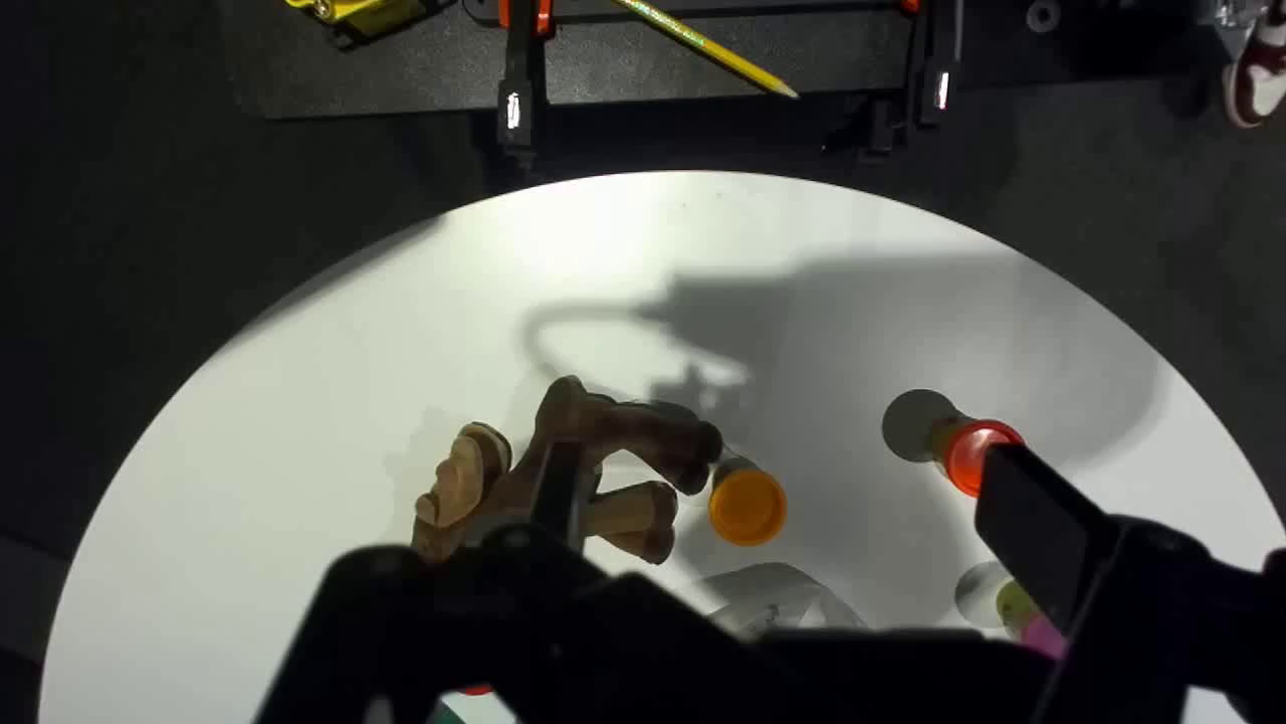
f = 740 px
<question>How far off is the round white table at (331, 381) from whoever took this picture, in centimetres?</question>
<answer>Its depth is about 52 centimetres.</answer>
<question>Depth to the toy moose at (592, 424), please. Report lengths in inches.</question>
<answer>Estimated at 19 inches.</answer>
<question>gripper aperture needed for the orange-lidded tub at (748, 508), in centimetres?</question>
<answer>5 centimetres</answer>
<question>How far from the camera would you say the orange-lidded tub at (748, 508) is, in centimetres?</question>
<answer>It's 47 centimetres away.</answer>
